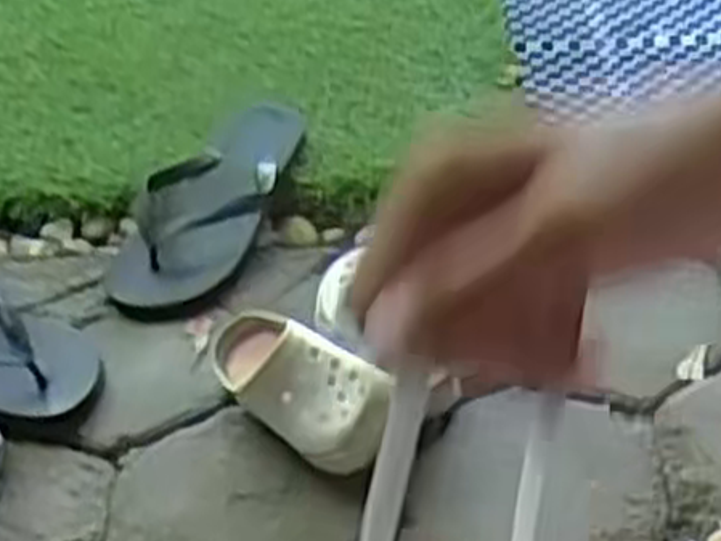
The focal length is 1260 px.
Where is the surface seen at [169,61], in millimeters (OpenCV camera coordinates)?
(-204, -226, 1397)

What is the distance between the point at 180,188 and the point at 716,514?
558 millimetres

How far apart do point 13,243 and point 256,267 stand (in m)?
0.229

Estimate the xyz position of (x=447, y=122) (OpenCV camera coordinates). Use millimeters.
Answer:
(85, -145, 1236)

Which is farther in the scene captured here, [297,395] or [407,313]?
[297,395]

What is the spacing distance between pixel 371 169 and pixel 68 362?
337mm

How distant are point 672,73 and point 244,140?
1.562 ft

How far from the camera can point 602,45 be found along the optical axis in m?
1.391

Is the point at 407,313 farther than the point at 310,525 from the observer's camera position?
No

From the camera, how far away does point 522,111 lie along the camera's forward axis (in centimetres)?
125.7

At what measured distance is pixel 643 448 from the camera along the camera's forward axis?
935mm

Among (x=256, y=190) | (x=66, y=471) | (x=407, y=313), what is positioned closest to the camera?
(x=407, y=313)

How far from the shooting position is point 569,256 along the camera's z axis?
318 millimetres

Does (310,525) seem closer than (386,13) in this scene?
Yes

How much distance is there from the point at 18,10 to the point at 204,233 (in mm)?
506

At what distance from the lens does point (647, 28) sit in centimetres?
143.1

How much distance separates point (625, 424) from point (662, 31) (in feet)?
2.037

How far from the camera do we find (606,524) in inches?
34.44

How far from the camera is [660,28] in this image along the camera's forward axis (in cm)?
142.8

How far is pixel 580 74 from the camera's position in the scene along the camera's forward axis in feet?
4.344

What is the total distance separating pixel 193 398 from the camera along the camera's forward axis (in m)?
1.033

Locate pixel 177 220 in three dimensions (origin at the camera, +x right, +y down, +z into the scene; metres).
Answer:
(-0.159, -0.044, 1.135)

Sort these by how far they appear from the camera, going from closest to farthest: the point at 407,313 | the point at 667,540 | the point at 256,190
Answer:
the point at 407,313
the point at 667,540
the point at 256,190
